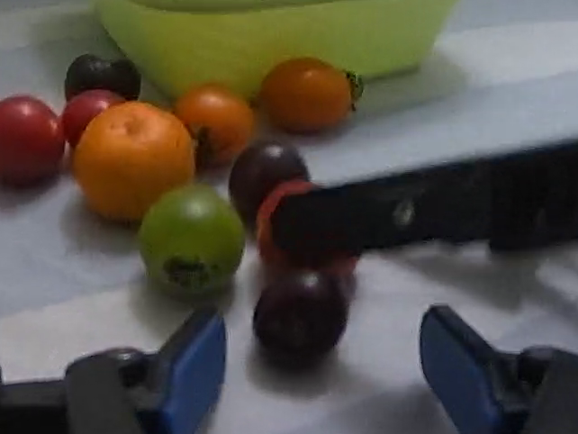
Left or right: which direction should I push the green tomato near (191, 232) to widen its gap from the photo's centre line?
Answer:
Left.
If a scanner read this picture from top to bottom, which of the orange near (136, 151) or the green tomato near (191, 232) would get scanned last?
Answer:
The green tomato.
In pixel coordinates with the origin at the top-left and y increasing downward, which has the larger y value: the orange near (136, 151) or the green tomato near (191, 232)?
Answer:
The green tomato.
